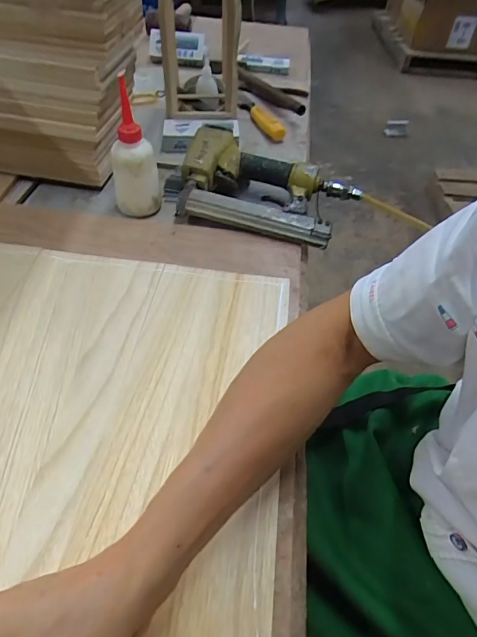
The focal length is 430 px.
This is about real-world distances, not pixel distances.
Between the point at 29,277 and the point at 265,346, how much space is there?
323 mm

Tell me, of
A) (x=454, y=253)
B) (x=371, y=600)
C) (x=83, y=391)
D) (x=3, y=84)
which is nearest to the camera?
(x=454, y=253)

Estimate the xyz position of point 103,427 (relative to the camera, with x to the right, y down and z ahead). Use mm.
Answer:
(-118, 95, 379)

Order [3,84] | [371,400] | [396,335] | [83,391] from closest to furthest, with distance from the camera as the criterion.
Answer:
[396,335] < [83,391] < [371,400] < [3,84]

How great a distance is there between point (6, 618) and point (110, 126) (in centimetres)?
63.3

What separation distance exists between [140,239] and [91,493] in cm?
33.8

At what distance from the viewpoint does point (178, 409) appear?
0.394 metres

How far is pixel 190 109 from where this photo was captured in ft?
2.537

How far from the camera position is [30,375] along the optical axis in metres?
0.407

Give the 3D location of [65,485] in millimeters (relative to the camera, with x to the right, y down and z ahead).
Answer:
(-138, 133, 345)

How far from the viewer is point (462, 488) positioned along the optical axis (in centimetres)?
24.2

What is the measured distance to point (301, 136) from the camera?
0.789m

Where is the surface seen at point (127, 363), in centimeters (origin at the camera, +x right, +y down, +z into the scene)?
(-11.0, 4.4, 43.0)

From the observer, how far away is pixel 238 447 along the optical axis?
0.282m

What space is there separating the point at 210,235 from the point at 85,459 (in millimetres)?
335

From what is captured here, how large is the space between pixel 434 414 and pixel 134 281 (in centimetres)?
35.5

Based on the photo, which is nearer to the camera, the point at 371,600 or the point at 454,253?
the point at 454,253

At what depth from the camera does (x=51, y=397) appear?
15.50 inches

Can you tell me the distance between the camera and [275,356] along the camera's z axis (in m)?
0.323

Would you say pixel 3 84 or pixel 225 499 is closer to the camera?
pixel 225 499

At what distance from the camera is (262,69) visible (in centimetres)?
98.7

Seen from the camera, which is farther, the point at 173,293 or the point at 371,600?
the point at 173,293

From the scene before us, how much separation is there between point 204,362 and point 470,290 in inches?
9.98
